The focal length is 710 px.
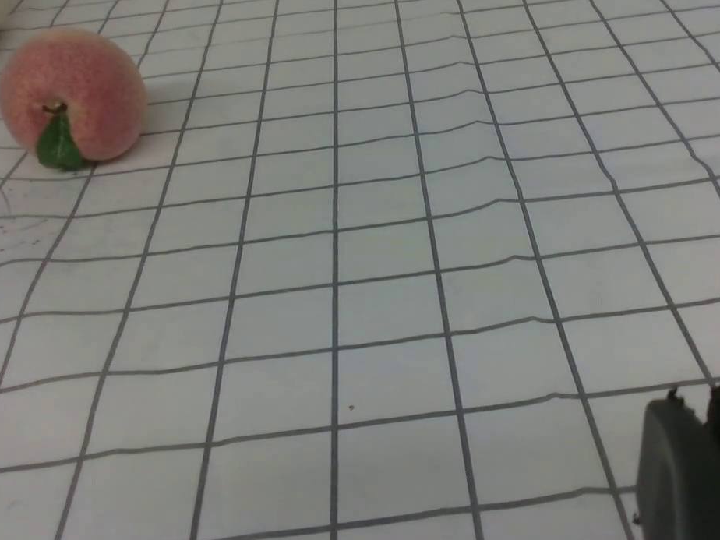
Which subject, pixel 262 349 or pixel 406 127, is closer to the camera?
pixel 262 349

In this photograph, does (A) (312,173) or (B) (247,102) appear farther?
(B) (247,102)

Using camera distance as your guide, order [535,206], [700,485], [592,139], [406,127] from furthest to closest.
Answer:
[406,127], [592,139], [535,206], [700,485]

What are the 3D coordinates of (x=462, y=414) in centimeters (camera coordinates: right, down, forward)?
(3.8, 5.5, 26.3)

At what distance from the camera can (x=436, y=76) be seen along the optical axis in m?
0.466

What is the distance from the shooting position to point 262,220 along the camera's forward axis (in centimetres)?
37.4

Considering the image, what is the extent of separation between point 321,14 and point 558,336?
1.256ft

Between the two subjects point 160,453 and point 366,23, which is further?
point 366,23

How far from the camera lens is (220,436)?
274 mm

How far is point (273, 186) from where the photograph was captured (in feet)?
1.304

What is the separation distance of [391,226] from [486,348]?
95mm

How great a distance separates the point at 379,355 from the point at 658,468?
0.662 ft

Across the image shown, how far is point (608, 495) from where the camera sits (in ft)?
0.751

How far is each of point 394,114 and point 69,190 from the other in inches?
7.66

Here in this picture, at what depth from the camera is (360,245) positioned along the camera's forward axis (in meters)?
0.346

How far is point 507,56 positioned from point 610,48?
6.7 cm

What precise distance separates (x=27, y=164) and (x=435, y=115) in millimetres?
250

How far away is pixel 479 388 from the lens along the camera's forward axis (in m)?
0.270

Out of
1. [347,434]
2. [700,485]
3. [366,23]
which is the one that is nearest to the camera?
[700,485]

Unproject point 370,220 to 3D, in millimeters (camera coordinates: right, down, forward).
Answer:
(5, -25, 360)

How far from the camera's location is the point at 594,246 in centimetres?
31.9

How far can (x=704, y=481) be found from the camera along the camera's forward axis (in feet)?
0.277

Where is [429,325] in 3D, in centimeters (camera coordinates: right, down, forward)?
(3.0, 2.4, 30.0)
